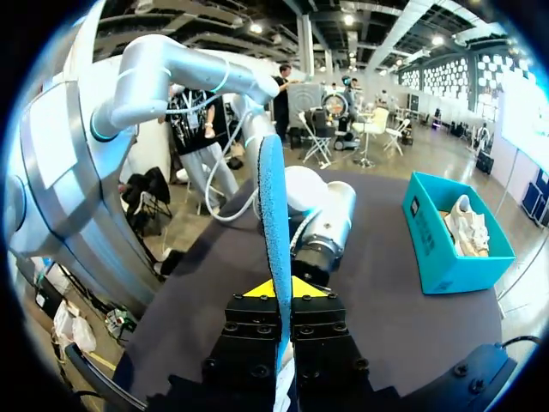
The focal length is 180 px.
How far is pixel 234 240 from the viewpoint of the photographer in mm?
499

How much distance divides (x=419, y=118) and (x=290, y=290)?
7.471 meters

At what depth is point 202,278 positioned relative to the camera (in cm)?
39.6

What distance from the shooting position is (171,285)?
1.226 ft

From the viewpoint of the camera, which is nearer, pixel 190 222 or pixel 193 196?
pixel 190 222

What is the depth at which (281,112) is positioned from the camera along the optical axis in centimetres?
310.4

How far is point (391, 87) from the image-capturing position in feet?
14.506

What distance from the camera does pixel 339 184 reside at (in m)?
0.448

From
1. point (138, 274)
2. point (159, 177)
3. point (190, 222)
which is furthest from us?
point (190, 222)

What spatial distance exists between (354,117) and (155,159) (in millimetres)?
3414

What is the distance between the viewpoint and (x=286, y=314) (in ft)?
0.294

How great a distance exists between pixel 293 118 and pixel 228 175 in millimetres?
1955

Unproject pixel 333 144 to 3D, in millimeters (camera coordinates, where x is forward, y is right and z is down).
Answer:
(3283, 910, -1297)

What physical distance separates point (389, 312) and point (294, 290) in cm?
33.8

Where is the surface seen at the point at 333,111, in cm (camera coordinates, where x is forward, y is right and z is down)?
(269.5, 80.0, -171.6)

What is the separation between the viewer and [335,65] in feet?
15.115

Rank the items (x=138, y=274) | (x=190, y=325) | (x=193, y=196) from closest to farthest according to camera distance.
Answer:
(x=190, y=325) < (x=138, y=274) < (x=193, y=196)

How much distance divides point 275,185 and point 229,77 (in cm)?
45.2

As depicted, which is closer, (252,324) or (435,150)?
(252,324)

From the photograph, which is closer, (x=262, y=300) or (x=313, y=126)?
(x=262, y=300)

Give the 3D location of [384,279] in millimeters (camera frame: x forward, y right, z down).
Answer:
(361, 232, 162)

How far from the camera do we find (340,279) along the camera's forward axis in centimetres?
38.0

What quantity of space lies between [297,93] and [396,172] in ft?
6.886
